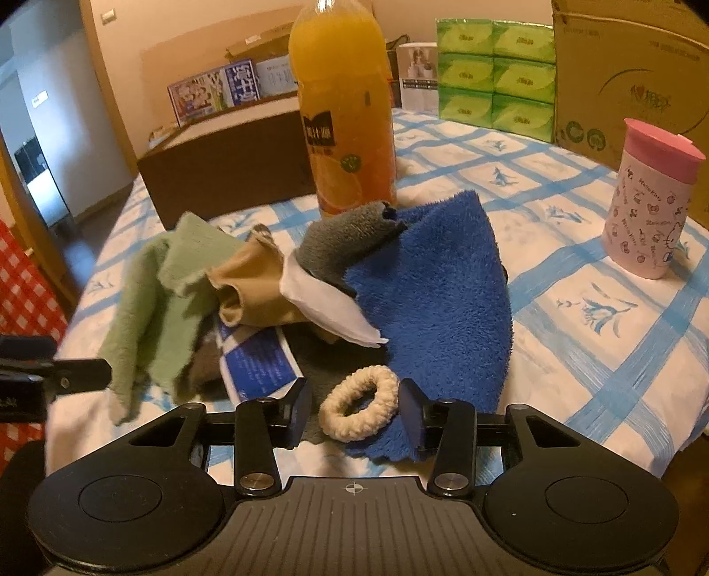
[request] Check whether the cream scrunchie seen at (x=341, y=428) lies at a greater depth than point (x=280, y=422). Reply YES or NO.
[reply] YES.
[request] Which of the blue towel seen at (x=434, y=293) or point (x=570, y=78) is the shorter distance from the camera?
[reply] The blue towel seen at (x=434, y=293).
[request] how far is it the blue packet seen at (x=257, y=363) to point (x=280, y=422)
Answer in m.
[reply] 0.097 m.
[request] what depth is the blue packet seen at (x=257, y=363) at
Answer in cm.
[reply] 18.8 cm.
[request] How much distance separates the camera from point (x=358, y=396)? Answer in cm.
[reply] 18.3 cm.
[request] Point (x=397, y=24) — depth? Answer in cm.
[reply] 132.2 cm.
